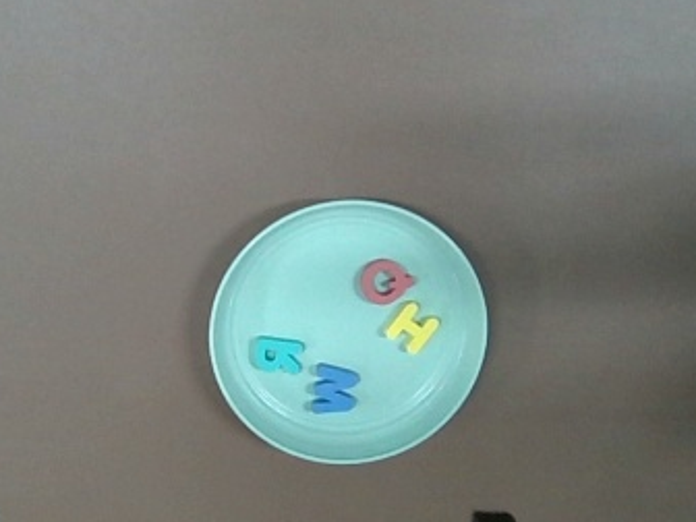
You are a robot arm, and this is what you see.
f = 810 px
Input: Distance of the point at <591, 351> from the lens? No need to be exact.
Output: approximately 64 cm
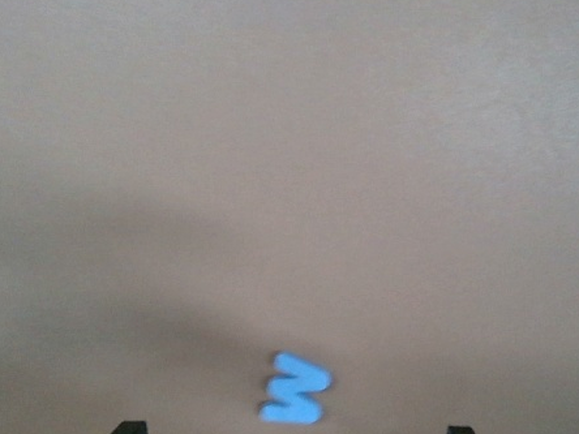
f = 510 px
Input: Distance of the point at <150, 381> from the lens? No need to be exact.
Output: approximately 28 cm
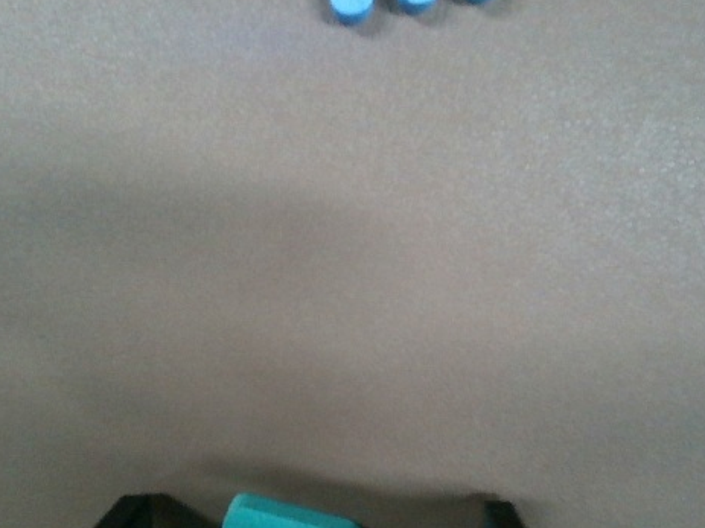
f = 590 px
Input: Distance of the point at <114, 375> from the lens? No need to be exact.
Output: approximately 14 cm
